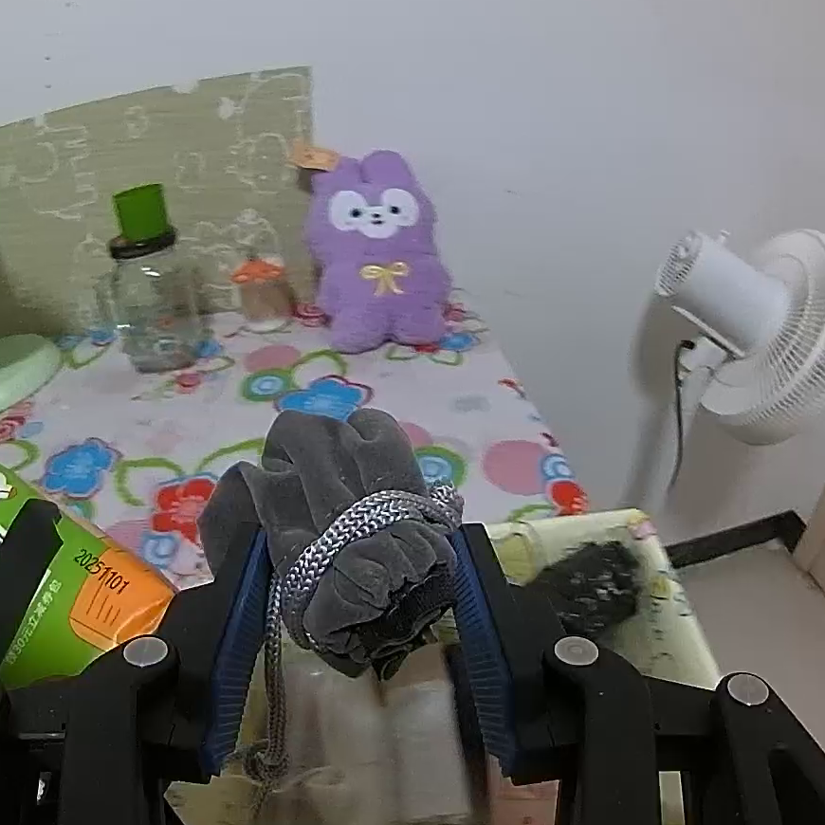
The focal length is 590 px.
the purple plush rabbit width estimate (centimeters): 12.0
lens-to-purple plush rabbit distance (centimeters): 57.0
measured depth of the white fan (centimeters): 56.1
